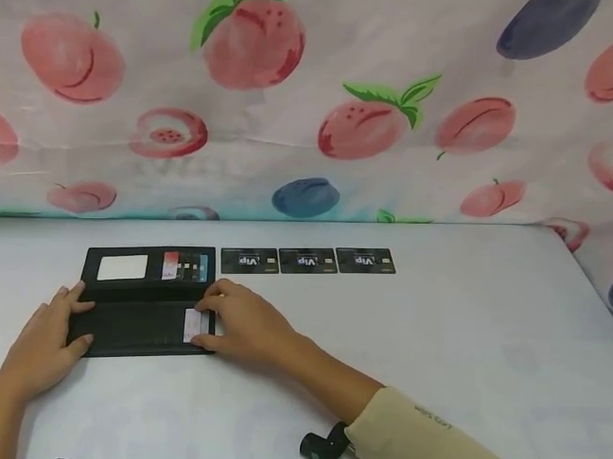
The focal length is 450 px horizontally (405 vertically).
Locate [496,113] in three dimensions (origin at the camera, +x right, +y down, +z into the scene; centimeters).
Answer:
(23.6, -16.0, 60.4)

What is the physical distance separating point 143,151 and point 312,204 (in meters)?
0.266

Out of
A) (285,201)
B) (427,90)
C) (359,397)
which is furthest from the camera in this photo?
(285,201)

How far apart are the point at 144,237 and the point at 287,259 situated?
0.222 meters

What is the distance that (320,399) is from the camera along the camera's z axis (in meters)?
0.469

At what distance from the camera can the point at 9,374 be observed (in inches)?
17.08

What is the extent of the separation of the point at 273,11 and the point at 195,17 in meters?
0.076

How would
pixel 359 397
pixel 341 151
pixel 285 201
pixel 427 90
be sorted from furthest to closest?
pixel 285 201 → pixel 341 151 → pixel 427 90 → pixel 359 397

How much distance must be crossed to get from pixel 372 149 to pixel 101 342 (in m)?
0.441

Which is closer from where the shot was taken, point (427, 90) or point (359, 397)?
point (359, 397)

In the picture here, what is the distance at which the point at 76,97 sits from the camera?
1.525 ft

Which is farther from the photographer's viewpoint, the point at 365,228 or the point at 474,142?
the point at 365,228

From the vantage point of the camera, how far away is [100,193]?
0.623 meters

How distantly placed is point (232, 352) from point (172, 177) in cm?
28.7

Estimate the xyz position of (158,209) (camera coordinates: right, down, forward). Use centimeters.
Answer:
(-22.7, -3.4, 68.1)

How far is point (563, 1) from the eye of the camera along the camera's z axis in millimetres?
487

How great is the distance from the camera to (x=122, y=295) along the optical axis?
0.593 m

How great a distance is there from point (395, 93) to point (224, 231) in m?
0.336

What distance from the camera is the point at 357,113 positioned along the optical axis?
21.28 inches

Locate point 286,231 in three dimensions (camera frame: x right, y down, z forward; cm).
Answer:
(-3.3, 0.3, 73.0)

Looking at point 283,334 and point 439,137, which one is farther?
point 439,137

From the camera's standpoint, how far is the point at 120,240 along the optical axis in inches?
26.20

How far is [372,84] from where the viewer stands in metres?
0.521
